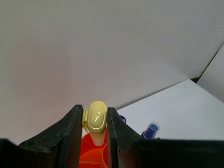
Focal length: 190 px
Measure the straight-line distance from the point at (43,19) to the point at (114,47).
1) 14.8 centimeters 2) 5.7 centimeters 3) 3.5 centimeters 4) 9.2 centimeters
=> 1) 14.8 centimeters
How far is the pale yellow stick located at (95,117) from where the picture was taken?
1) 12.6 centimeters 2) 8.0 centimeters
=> 1) 12.6 centimeters
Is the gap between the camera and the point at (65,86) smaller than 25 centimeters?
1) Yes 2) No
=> 2) No
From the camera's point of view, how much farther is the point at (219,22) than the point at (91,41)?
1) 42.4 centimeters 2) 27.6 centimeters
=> 2) 27.6 centimeters
